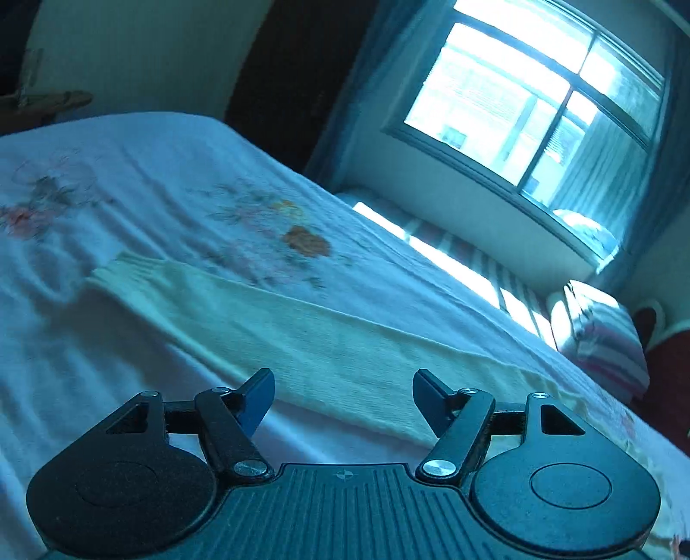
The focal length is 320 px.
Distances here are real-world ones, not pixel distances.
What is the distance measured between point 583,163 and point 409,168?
1.127 metres

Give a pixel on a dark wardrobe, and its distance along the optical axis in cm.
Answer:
(294, 73), 175.3 cm

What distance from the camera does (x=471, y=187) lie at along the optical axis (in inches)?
66.51

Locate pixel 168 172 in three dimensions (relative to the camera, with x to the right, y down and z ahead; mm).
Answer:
(-195, -140, 297)

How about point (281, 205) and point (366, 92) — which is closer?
point (281, 205)

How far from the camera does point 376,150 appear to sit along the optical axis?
178.5cm

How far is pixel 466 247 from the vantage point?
174.5 centimetres

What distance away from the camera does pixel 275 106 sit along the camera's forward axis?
74.37 inches

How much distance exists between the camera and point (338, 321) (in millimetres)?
239

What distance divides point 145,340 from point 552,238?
200.3 cm

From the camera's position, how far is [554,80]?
1.298 metres

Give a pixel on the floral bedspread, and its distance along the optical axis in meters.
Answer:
(151, 194), 0.256 meters

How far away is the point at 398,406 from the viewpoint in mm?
196

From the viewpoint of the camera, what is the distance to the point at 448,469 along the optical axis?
2.44 inches

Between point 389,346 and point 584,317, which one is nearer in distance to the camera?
point 389,346

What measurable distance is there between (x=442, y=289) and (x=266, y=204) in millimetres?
220

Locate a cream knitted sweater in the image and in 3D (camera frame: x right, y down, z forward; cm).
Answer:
(302, 337), at (-2.9, 2.5, 21.2)

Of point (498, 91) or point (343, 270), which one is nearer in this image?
point (343, 270)

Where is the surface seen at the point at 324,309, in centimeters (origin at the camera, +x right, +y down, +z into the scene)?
(-1.6, 0.7, 24.3)

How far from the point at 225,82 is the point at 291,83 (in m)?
0.577
